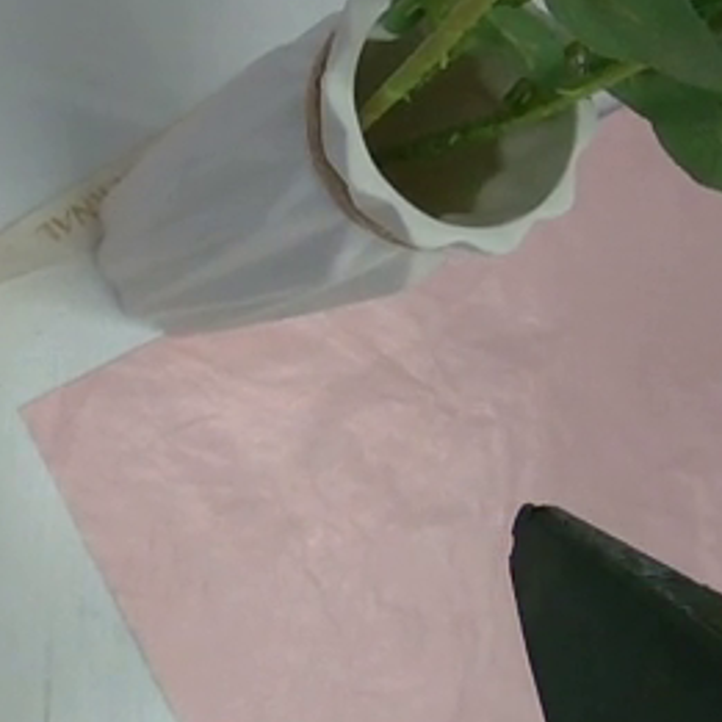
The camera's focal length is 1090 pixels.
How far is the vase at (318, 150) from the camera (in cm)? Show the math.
True size ≈ 7.3 cm
Opposite edges: (258, 63), (411, 286)
Size in pixels = sqrt((411 - 258)^2 + (286 - 63)^2) = 270 px
Distance = focal length * true size / size in pixels = 1090 * 7.3 / 270 = 29.5 cm
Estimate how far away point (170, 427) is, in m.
0.47
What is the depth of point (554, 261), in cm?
52.8
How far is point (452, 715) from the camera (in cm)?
51.4
